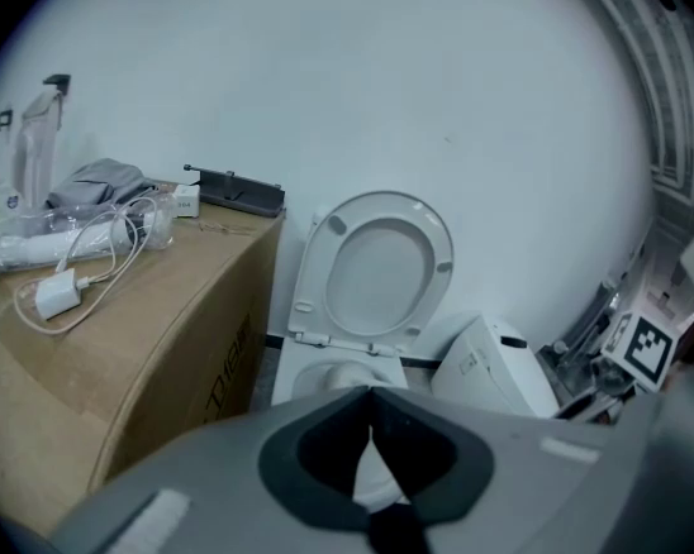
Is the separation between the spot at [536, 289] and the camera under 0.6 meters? no
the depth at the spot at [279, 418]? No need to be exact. 6 centimeters
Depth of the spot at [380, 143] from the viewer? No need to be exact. 51 centimeters
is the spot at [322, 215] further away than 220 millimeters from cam yes
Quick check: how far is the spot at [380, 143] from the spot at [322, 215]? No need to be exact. 34 centimeters
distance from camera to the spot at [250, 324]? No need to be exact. 48 centimeters
